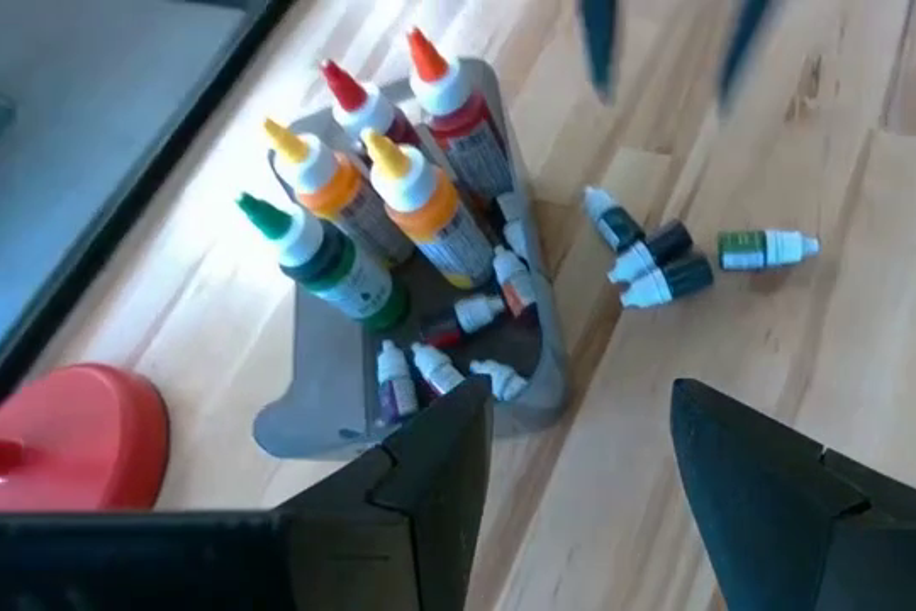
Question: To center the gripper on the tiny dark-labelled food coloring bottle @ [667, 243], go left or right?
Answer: right

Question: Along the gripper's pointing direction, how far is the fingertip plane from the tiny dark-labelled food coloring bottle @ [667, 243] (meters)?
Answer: about 0.190 meters

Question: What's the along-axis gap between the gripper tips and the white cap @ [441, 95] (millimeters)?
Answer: about 183 millimeters

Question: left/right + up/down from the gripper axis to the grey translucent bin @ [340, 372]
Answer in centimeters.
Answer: 13.2 centimeters left, 9.2 centimeters down

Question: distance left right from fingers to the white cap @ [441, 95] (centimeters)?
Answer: 5.8 centimeters left

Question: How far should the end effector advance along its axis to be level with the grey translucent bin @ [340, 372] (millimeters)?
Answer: about 200 millimeters

